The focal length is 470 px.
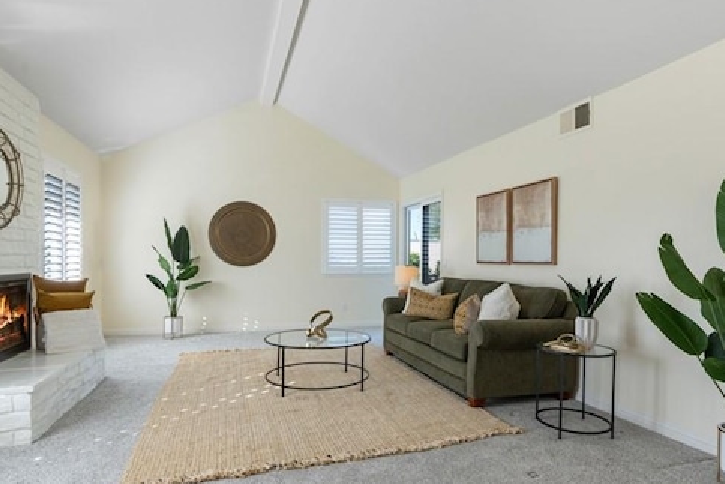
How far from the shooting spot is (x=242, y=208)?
6940 mm

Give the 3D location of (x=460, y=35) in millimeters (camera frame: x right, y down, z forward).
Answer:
(748, -1565, 3637)

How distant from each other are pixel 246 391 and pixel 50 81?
3.04 m

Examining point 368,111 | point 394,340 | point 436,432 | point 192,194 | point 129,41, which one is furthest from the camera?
point 192,194

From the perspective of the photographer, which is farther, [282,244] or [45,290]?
[282,244]

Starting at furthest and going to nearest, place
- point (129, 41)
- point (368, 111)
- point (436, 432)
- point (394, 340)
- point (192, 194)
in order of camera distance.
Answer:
point (192, 194)
point (368, 111)
point (394, 340)
point (129, 41)
point (436, 432)

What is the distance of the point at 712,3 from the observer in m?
2.46

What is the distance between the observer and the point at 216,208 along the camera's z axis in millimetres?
6884

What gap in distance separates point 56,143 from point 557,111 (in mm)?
4944

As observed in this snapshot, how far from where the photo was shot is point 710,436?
2566 millimetres

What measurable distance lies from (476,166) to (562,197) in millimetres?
1544

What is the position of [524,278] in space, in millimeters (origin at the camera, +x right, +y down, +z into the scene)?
(1529, 349, 4371)

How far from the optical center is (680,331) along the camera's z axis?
232 cm

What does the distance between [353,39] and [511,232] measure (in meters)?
2.33

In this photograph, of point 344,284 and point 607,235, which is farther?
point 344,284

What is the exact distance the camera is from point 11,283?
3.66 meters

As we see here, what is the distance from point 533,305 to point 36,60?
4235mm

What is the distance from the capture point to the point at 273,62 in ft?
17.8

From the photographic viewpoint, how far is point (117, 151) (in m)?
6.63

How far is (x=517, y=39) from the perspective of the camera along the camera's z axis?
3.39 m

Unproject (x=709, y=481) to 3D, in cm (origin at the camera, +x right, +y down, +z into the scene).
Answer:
(173, 119, 223)

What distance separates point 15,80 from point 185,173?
300 centimetres

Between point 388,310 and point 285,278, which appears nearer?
point 388,310
